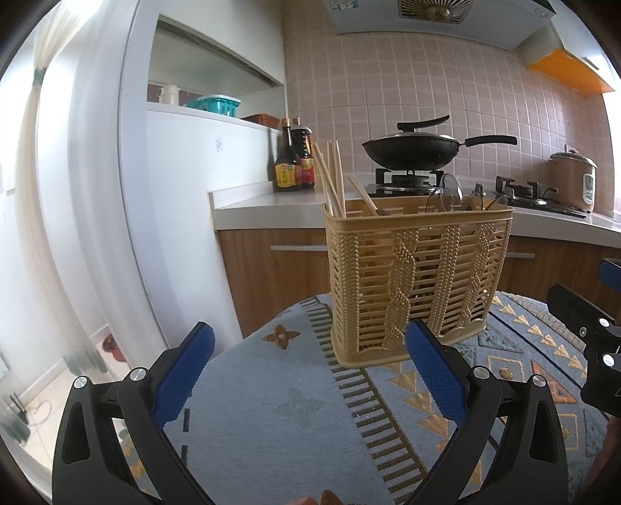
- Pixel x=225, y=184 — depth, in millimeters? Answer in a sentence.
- Relative to the camera, pixel x=225, y=184 sits at a depth of 582mm.
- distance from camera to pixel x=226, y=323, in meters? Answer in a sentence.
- The depth of pixel x=226, y=323 is 0.605m.
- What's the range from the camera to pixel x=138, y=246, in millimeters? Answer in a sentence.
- The camera sees pixel x=138, y=246 at a depth of 327mm.
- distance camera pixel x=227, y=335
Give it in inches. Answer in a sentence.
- The distance between the lens and pixel x=227, y=335 is 24.1in.
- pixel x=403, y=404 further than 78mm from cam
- Yes
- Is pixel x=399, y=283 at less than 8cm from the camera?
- No
